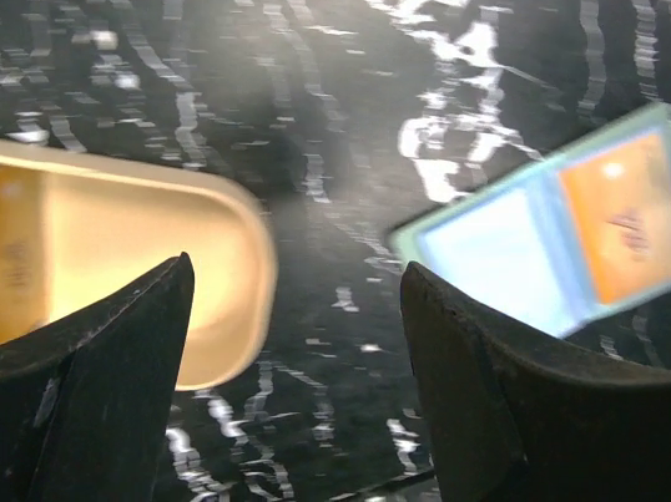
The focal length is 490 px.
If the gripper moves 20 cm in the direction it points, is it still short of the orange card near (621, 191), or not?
No

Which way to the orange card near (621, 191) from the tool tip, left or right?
To reach the orange card near (621, 191), the hand has to go right.

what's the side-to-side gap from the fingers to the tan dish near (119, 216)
Compared with the fingertips, the tan dish near (119, 216) sits off to the side by 9.2 cm to the left.

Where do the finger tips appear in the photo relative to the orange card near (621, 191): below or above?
The finger tips appear below the orange card near (621, 191) in the photo.

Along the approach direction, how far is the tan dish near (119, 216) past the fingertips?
Ignoring sideways offset, the tan dish near (119, 216) is ahead of the fingertips along the gripper's axis by 7.6 cm.

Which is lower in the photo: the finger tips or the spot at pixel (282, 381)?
The spot at pixel (282, 381) is lower in the photo.

